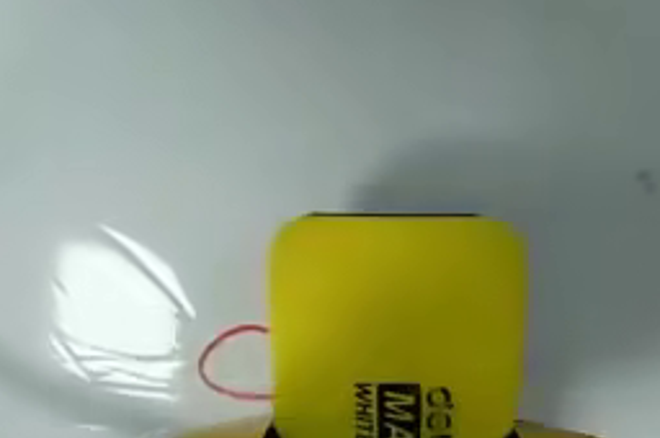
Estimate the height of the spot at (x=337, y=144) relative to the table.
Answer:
0.0 cm.
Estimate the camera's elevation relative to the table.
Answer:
14.7 cm.
